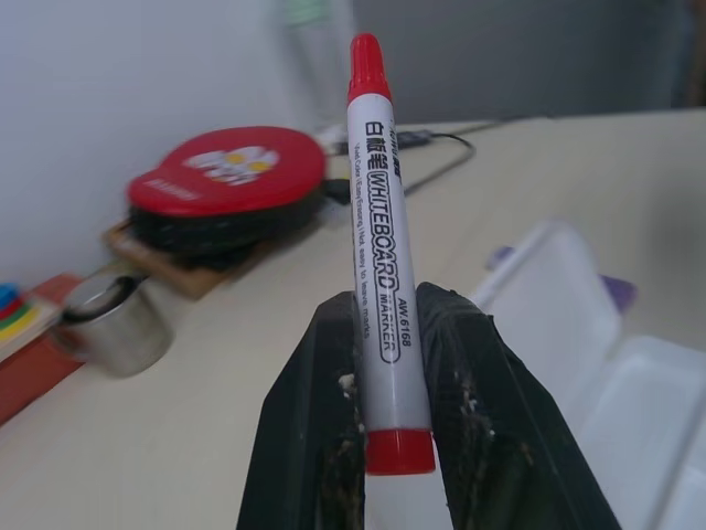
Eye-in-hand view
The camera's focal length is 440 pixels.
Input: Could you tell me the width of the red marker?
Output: 0.012 m
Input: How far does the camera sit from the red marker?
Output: 0.079 m
